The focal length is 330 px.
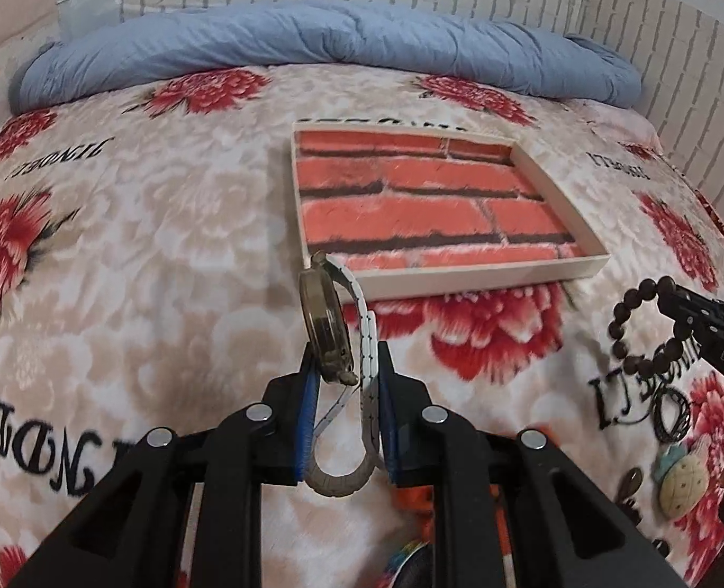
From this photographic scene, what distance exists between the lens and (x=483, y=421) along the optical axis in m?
0.205

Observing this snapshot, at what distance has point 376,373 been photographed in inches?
4.16

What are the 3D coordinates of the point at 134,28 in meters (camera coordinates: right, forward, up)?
(-0.569, 0.459, 0.662)

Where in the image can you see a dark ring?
(671, 414)

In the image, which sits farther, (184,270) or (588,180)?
(588,180)

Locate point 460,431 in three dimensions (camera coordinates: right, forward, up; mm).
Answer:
(23, 70, -32)

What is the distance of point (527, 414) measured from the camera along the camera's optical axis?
21.0 cm

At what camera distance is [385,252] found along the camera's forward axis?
0.923 feet

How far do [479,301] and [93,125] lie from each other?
2.265ft

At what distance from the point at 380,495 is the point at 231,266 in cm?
20.3

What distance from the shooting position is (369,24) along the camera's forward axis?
582mm

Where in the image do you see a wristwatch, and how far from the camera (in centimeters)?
[327, 329], 10.4 centimeters

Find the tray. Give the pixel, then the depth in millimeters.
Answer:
(473, 281), 256 millimeters

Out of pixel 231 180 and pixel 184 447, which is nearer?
pixel 184 447

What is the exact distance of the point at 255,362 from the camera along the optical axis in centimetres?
20.9

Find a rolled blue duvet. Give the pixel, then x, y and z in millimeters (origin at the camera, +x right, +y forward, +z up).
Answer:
[325, 46], at (-77, 581, 557)

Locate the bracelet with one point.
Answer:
[634, 329]

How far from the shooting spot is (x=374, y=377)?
0.346ft

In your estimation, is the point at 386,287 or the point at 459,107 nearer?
the point at 386,287

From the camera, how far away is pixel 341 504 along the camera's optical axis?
16.5cm

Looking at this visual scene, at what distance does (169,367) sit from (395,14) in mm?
917

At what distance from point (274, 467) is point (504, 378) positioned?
20.7 cm
